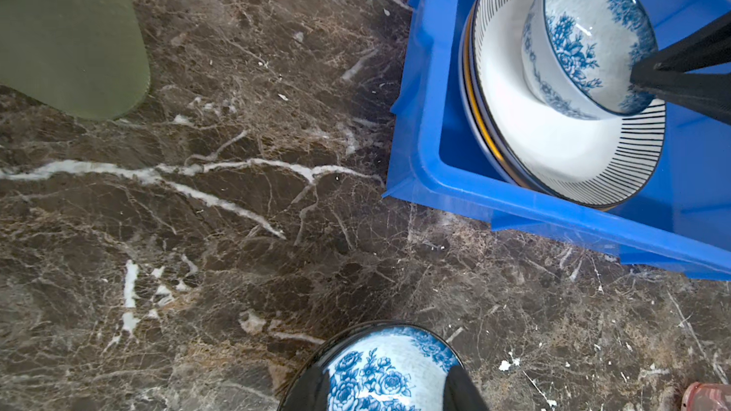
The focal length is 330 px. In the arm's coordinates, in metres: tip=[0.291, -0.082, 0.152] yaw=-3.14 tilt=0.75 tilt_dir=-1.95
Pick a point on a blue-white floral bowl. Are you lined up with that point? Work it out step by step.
Blue-white floral bowl: at (586, 31)
Where the gripper would land, going straight down: (310, 326)
Offset right in the picture ≈ 0.214 m
Offset up in the picture ≈ 0.223 m
Picture right, in the arm's axes = (cos(yaw), sin(yaw)) = (cos(-3.14), sin(-3.14)) = (-1.000, -0.002)
Picture up, in the arm's axes = (-sin(yaw), cos(yaw)) = (0.002, -1.000)
Move = offset right · picture right + offset up · picture up = 0.214 · (-1.000, -0.002) + 0.223 · (0.002, -1.000) = (-0.214, -0.223) m
Goal = tip + move = (0.291, -0.082) + (-0.214, -0.223) = (0.077, -0.305) m
Distance to move = √((-0.214)² + (-0.223)²) = 0.309 m
Lined up (within 0.02 m)? 0.309 ≥ 0.02, so no
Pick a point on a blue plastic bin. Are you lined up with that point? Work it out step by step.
Blue plastic bin: at (714, 221)
Where the gripper would land, going straight down: (310, 326)
Offset right in the picture ≈ 0.391 m
Offset up in the picture ≈ 0.081 m
Picture right, in the arm's axes = (cos(yaw), sin(yaw)) = (cos(-3.14), sin(-3.14)) = (-1.000, -0.002)
Picture up, in the arm's axes = (-sin(yaw), cos(yaw)) = (0.002, -1.000)
Move = offset right · picture right + offset up · picture up = 0.391 · (-1.000, -0.002) + 0.081 · (0.002, -1.000) = (-0.391, -0.082) m
Goal = tip + move = (0.291, -0.082) + (-0.391, -0.082) = (-0.100, -0.164) m
Distance to move = √((-0.391)² + (-0.082)²) = 0.400 m
Lined up (within 0.02 m)? 0.400 ≥ 0.02, so no
